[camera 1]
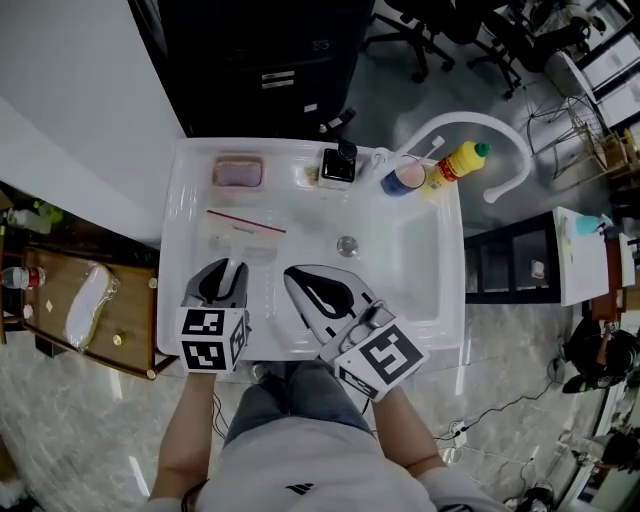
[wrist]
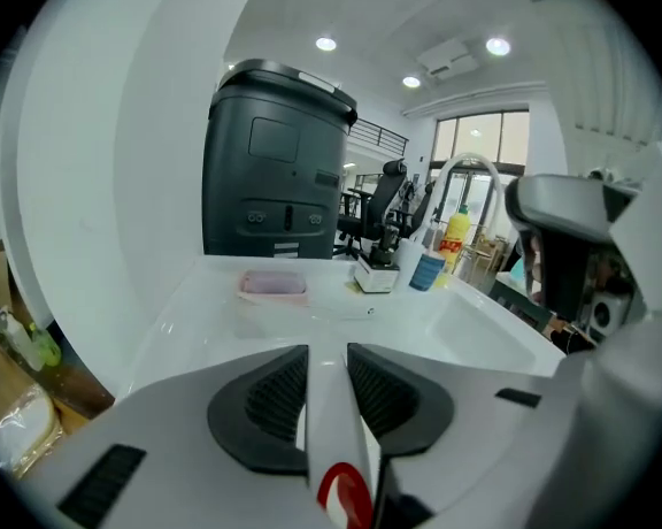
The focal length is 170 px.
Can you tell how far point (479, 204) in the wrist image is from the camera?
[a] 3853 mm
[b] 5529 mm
a
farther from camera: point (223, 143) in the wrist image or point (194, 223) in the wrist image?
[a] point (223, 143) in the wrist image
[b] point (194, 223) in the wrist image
a
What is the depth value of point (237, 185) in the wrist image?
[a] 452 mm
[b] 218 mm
a
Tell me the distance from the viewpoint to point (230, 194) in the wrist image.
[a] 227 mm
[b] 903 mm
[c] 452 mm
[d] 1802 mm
c
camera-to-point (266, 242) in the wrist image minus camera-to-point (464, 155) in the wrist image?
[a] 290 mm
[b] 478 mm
a
